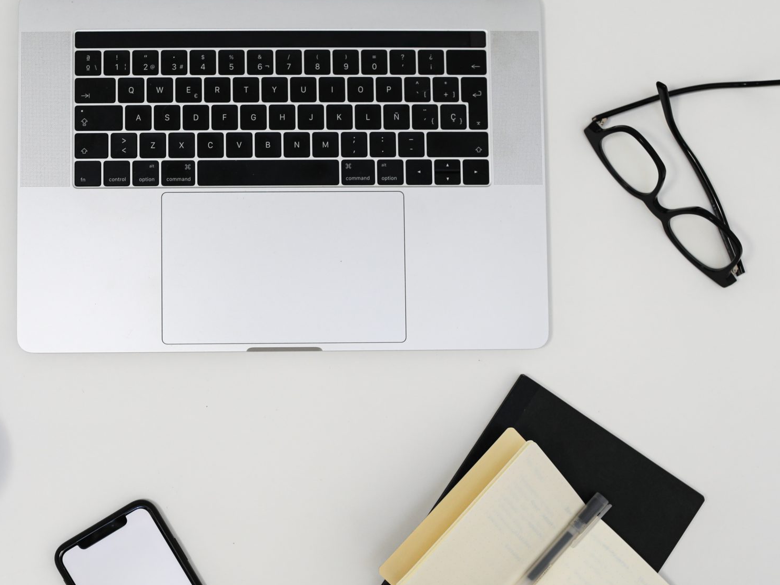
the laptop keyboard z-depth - 72.9 cm.
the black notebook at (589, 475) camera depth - 73.6 cm.
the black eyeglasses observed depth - 75.2 cm.
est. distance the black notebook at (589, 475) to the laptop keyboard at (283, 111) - 31.1 cm.
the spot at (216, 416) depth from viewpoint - 73.7 cm.
